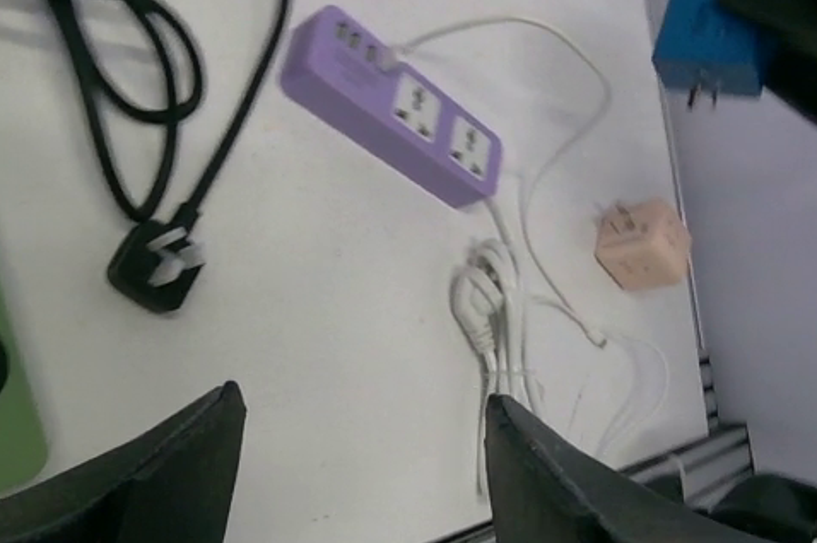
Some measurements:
From the camera's view, compared with the bright blue boxy plug, is the purple power strip right or left?
left
With fingers that open to 80 mm, is the purple power strip narrow enough for the gripper to close around it? Reply YES or NO.
YES
